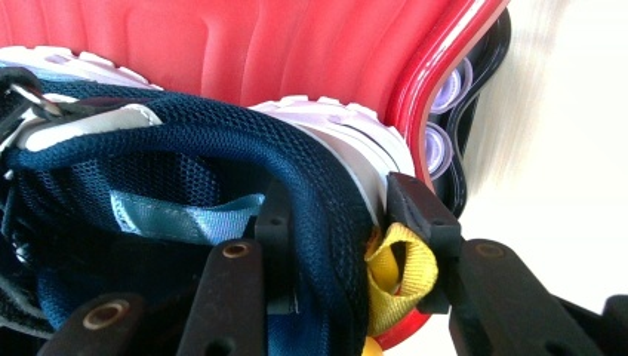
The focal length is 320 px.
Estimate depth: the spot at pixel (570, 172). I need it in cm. ~38.1 centimetres
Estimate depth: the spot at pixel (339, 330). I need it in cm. ~7.5 centimetres
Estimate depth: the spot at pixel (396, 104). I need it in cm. ~15.6 centimetres
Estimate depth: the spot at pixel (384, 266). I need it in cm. ~8.3 centimetres
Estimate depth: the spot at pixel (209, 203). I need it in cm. ~10.4 centimetres
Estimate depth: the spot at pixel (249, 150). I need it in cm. ~8.7 centimetres
